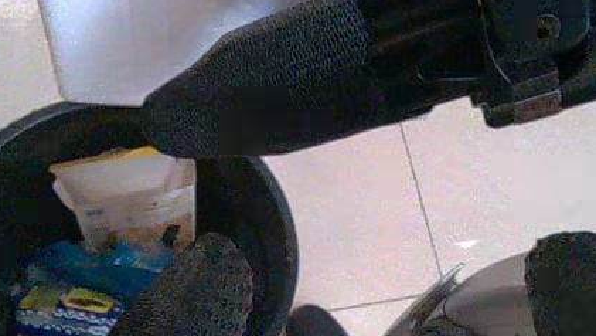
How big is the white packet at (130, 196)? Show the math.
True size ≈ 10.8 cm
Endpoints: (66, 203), (194, 190)
Apparent size = √((194 - 66)² + (203 - 190)²) = 129 px
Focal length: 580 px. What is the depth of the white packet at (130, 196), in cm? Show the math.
Distance = focal length × true size / apparent size = 580 × 10.8 / 129 = 48.6 cm
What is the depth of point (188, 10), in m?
0.126
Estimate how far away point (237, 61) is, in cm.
11.2
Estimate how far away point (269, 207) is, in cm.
48.6
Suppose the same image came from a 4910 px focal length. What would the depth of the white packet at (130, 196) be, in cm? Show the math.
Distance = focal length × true size / apparent size = 4910 × 10.8 / 129 = 411.1 cm
